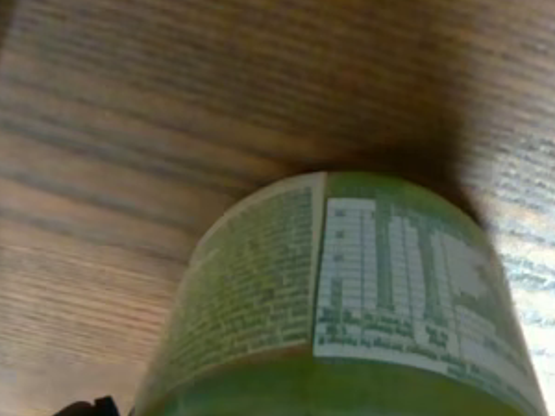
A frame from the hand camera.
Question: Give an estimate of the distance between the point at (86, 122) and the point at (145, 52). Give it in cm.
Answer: 1.9 cm

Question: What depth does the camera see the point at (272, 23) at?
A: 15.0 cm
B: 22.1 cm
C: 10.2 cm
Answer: C

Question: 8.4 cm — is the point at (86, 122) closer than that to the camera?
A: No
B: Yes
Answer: A

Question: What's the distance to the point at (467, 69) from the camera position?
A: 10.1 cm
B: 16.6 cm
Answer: A

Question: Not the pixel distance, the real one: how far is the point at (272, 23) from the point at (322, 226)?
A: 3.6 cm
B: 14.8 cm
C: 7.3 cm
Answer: A

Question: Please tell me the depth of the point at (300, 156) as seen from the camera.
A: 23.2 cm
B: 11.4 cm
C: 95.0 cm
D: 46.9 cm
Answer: B

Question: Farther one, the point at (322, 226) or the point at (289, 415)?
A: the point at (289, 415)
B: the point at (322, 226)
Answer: B

